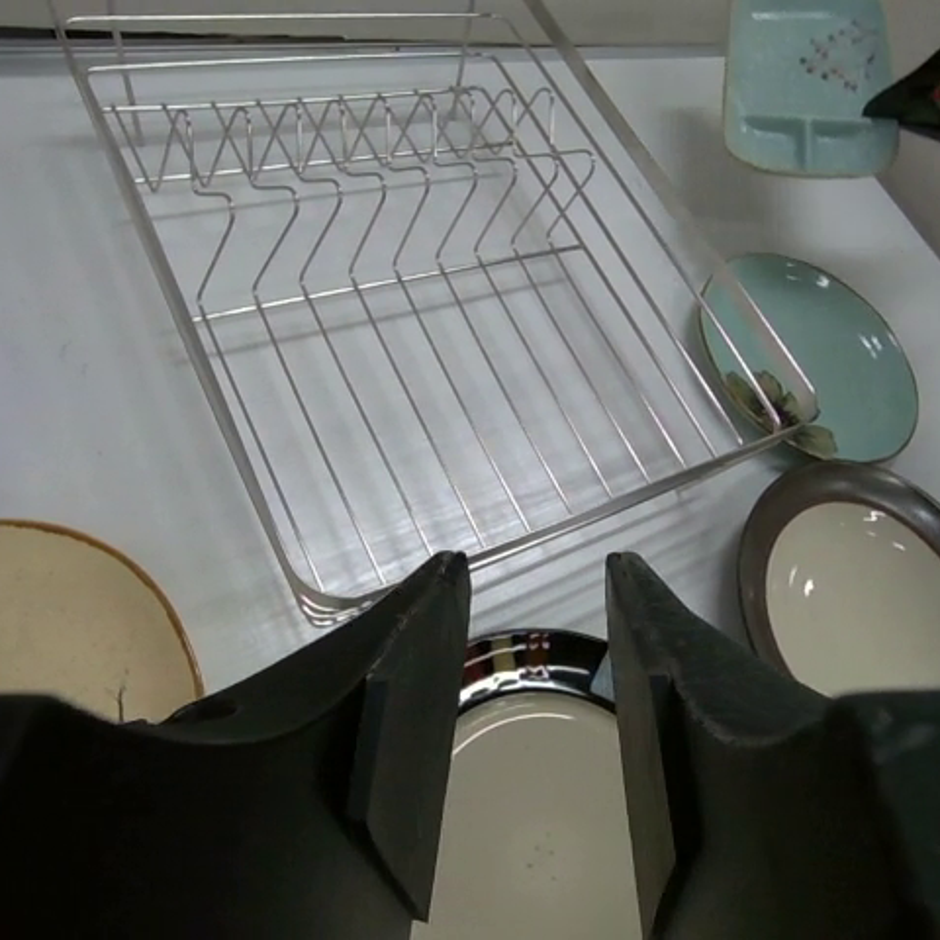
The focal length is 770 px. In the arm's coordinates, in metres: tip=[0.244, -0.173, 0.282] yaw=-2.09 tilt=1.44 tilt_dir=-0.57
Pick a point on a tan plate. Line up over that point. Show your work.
Tan plate: at (42, 608)
Where the gripper would land: (373, 791)
Gap right in the picture ≈ -0.162 m
Gap up in the picture ≈ 0.071 m
Picture right, in the arm's axes = (cos(yaw), sin(yaw)) = (cos(-2.09), sin(-2.09)) = (-0.496, -0.868)
Picture up, in the arm's axes = (-sin(yaw), cos(yaw)) = (0.868, -0.496)
Move = gap right × picture right + gap up × picture up = -0.162 × (-0.496, -0.868) + 0.071 × (0.868, -0.496) = (0.142, 0.105) m
Goal = tip + move = (0.244, -0.173) + (0.142, 0.105) = (0.386, -0.068) m
Distance to move = √(0.142² + 0.105²) = 0.177 m
Lined up before moving (within 0.02 m)? 0.177 ≥ 0.02, so no
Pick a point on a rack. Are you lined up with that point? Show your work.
Rack: at (433, 269)
Where the gripper would land: (373, 791)
Gap right in the picture ≈ -0.001 m
Gap up in the picture ≈ 0.340 m
Picture right, in the arm's axes = (cos(yaw), sin(yaw)) = (cos(-2.09), sin(-2.09)) = (-0.496, -0.868)
Picture up, in the arm's axes = (-sin(yaw), cos(yaw)) = (0.868, -0.496)
Move = gap right × picture right + gap up × picture up = -0.001 × (-0.496, -0.868) + 0.340 × (0.868, -0.496) = (0.296, -0.168) m
Goal = tip + move = (0.244, -0.173) + (0.296, -0.168) = (0.540, -0.341) m
Distance to move = √(0.296² + (-0.168)²) = 0.340 m
Lined up (within 0.02 m)? 0.340 ≥ 0.02, so no
